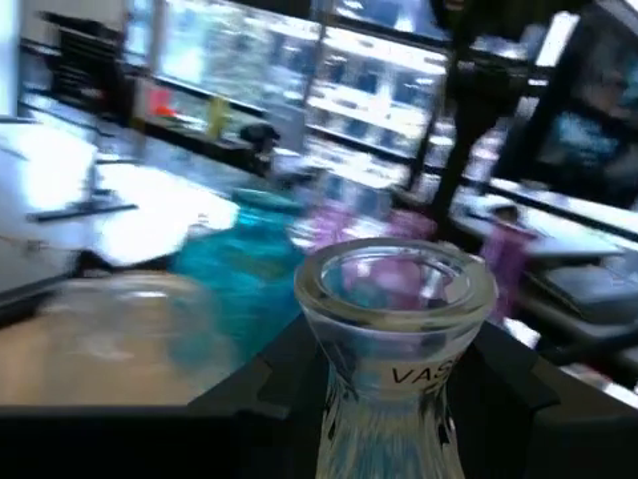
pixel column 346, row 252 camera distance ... 4 inches.
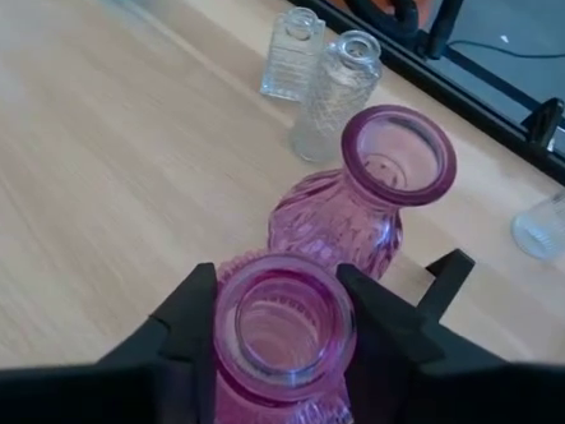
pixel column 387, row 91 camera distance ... 20 inches.
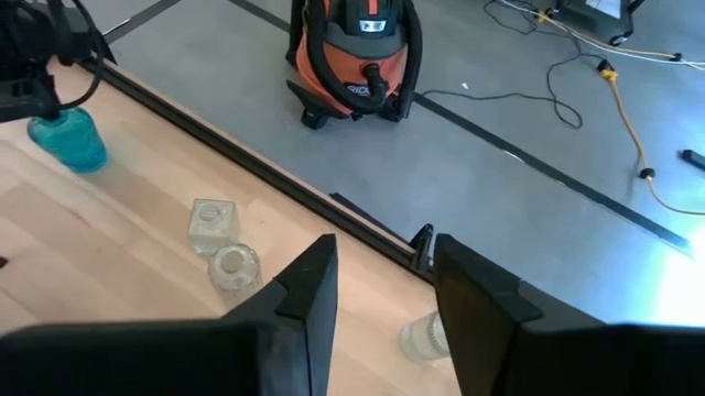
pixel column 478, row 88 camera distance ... 81 inches.
